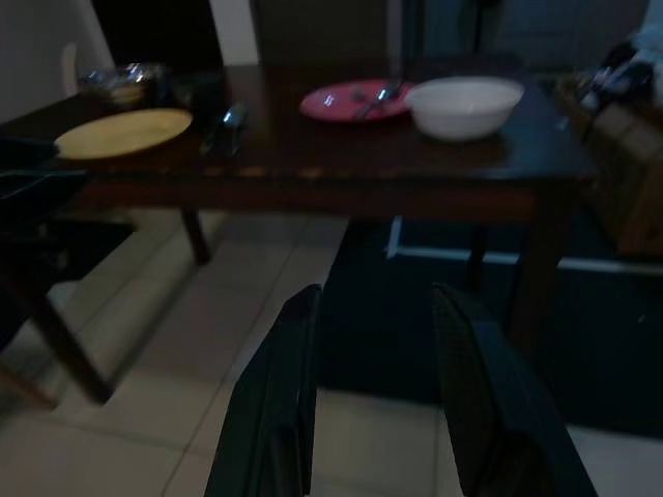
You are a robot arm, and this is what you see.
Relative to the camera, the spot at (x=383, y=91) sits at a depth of 73.8 cm.
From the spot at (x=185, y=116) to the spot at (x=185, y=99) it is 6.9 cm.
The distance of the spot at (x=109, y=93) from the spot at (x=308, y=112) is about 40.2 cm.
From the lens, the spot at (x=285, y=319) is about 8.7 cm away.
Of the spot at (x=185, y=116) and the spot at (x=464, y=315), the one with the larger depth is the spot at (x=185, y=116).
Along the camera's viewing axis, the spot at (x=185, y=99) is 76.1 cm out.
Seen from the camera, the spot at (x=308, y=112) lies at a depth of 69.7 cm.
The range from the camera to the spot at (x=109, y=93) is 79.5 cm.
